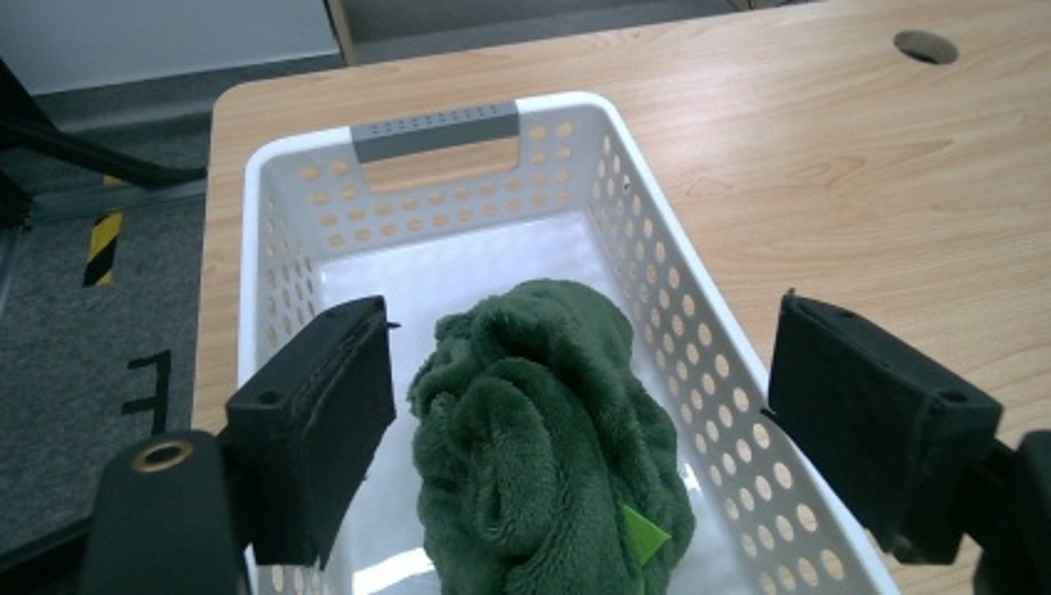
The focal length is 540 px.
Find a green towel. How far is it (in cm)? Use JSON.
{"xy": [546, 440], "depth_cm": 14.8}
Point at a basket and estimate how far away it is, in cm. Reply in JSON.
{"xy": [435, 244], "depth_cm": 30.5}
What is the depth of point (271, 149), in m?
0.240
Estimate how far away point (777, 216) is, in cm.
32.5
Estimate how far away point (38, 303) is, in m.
0.996
